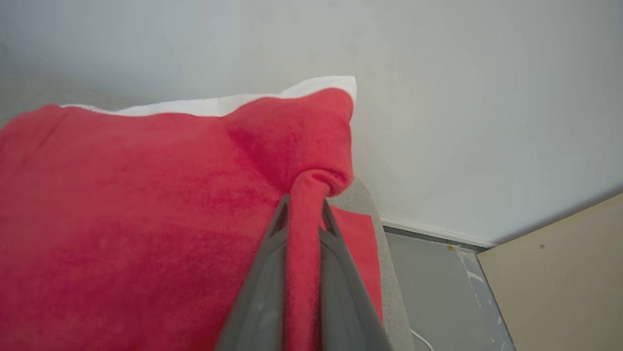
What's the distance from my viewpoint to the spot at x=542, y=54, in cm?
31.6 centimeters
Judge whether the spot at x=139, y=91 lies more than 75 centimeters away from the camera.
no
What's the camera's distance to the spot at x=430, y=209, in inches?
23.1 inches
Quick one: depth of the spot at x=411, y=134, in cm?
42.1 centimeters
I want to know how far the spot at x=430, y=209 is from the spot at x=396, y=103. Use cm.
31.8 centimeters
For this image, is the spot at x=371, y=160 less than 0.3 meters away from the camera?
no
